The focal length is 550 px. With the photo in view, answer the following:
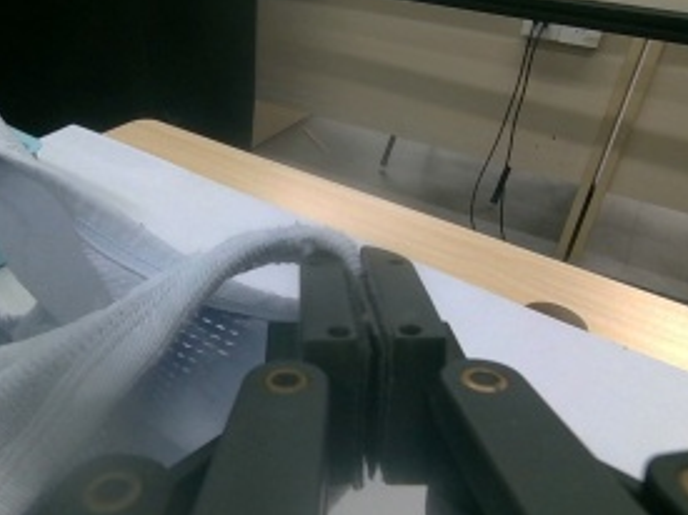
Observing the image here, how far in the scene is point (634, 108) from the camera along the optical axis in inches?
50.61

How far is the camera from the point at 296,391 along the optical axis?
6.6cm

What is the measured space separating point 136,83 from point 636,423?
3.848 feet

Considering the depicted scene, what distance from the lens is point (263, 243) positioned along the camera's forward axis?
0.102m

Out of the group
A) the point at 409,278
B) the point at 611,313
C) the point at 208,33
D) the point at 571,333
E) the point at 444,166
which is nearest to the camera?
the point at 409,278

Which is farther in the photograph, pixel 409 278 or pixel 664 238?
pixel 664 238

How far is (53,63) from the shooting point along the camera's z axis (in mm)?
1027

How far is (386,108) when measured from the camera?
62.88 inches

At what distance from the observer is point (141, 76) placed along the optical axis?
1.187 m

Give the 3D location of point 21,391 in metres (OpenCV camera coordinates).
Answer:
(-0.065, 0.027, 0.104)

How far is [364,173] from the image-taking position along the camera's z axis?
173.6cm

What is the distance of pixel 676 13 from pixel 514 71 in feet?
1.719

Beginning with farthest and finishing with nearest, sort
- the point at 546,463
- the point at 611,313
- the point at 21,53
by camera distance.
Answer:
the point at 21,53 → the point at 611,313 → the point at 546,463

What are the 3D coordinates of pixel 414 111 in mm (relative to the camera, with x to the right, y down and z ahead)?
(194, -414, 1558)

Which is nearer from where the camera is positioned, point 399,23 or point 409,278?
point 409,278

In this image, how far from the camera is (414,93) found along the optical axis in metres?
1.527

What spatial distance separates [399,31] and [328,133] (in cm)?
55.6

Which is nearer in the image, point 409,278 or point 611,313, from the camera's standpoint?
point 409,278

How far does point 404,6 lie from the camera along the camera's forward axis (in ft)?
4.649

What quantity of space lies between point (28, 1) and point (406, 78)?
3.074 feet

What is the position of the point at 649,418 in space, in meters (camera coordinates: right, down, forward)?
(0.176, 0.094, 0.327)

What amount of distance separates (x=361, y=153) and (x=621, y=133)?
782mm

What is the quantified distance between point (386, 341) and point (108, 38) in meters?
1.220
